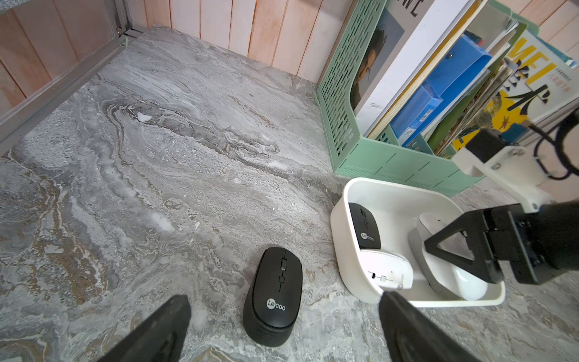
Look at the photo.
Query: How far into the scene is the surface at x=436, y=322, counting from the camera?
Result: It's 0.286 m away.
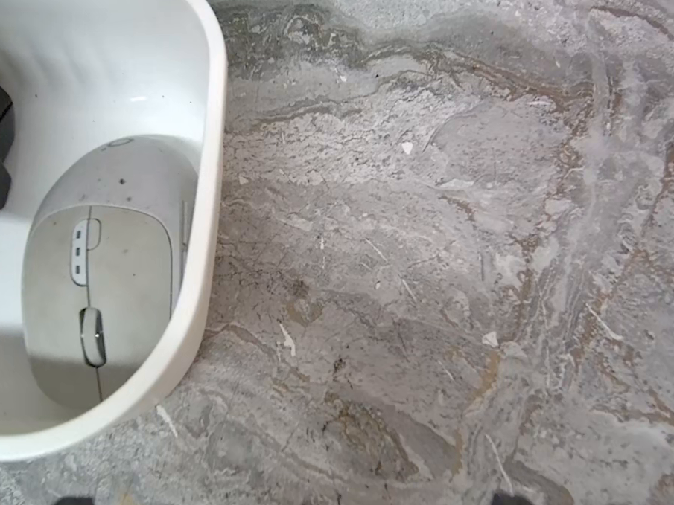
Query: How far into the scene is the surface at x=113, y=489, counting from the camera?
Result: It's 0.183 m away.
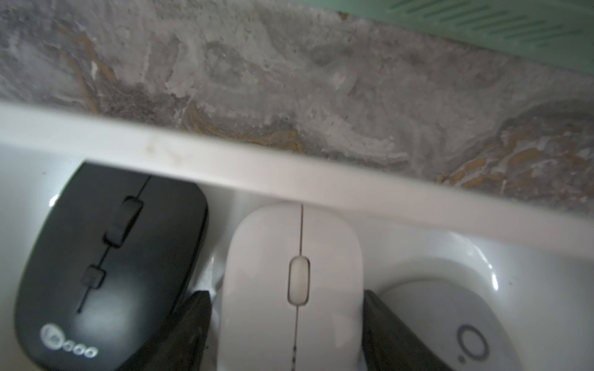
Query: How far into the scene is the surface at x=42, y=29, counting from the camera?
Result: It's 0.091 m away.
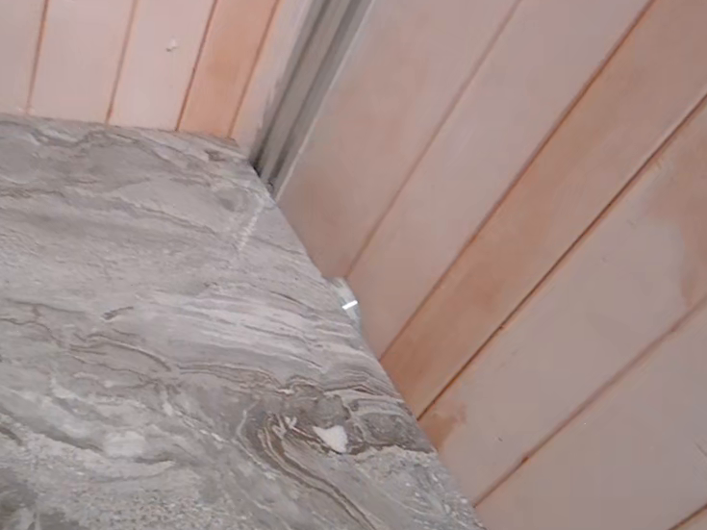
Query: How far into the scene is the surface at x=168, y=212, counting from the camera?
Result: It's 0.484 m away.
